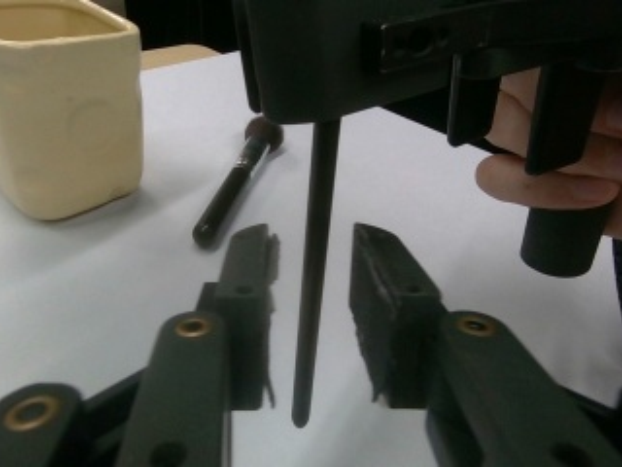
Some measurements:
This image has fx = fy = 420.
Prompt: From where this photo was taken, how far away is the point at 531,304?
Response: 0.293m.

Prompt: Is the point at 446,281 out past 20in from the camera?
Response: No.

